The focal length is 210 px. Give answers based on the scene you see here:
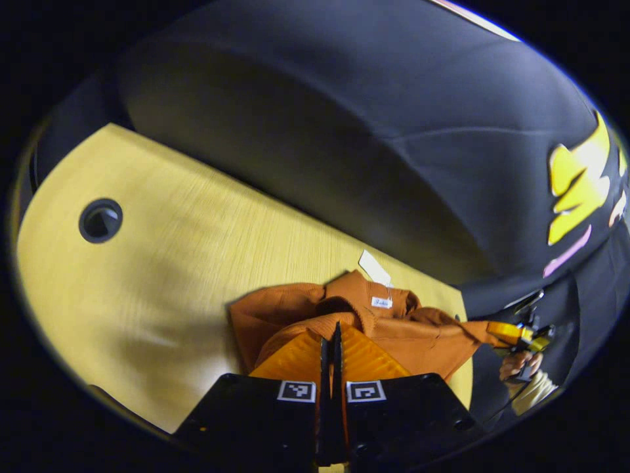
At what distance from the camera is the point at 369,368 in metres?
0.083

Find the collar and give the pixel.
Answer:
(369, 295)

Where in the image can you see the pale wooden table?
[178, 262]

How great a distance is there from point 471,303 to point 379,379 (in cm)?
79.6

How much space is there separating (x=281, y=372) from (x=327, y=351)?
0.032 m

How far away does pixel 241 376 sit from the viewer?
2.67 inches

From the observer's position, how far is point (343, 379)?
2.99 inches

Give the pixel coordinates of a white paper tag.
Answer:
[373,267]

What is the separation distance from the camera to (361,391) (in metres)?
0.060

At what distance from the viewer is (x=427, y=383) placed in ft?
0.186

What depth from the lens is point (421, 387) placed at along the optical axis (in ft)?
0.181

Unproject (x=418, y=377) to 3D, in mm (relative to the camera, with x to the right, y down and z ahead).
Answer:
(43, 69, 63)

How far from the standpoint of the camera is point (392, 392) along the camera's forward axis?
5.6 cm

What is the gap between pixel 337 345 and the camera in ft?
0.357

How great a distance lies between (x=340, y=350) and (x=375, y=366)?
0.024m

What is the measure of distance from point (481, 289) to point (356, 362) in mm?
732

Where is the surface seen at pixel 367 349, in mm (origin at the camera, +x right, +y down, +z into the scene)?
(29, 74, 102)
